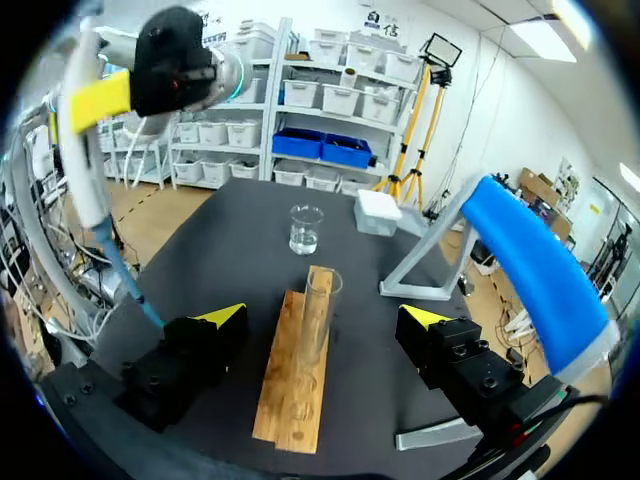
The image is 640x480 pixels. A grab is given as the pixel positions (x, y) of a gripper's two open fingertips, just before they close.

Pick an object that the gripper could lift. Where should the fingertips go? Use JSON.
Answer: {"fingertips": [[284, 223], [325, 228]]}

